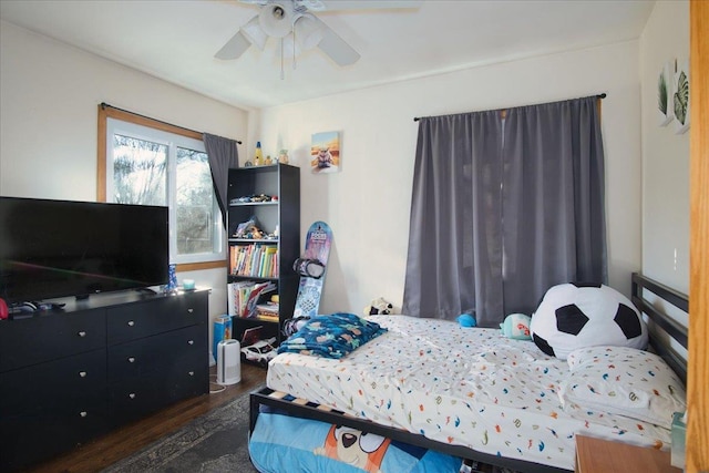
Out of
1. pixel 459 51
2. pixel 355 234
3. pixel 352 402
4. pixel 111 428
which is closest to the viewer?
pixel 352 402

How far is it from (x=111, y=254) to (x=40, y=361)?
73cm

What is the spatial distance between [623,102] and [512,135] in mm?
715

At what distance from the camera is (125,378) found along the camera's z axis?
2.36 metres

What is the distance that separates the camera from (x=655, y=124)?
2.16m

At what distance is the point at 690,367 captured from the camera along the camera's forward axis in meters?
0.57

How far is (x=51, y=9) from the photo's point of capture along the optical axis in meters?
2.16

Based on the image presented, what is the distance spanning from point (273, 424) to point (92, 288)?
1.46 m

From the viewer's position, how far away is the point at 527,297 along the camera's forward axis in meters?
2.70

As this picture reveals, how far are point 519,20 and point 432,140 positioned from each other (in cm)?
101

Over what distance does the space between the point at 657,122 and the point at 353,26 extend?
1.88 meters

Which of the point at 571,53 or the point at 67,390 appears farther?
the point at 571,53

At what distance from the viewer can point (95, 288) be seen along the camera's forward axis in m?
2.38

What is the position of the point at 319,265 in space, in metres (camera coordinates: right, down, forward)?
(-0.33, 0.27, 3.50)

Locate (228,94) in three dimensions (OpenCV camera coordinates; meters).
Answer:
(-1.21, -1.36, 3.54)

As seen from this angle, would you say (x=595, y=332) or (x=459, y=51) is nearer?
(x=595, y=332)

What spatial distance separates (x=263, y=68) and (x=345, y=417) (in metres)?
2.61

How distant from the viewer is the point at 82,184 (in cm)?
265

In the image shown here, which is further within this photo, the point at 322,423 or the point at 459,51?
the point at 459,51

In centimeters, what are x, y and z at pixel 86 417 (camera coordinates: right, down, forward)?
(-157, 106, 216)

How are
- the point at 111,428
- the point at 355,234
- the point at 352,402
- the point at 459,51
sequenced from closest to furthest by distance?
the point at 352,402 → the point at 111,428 → the point at 459,51 → the point at 355,234

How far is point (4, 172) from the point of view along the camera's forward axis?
7.47 feet

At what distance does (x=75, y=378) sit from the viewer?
212cm
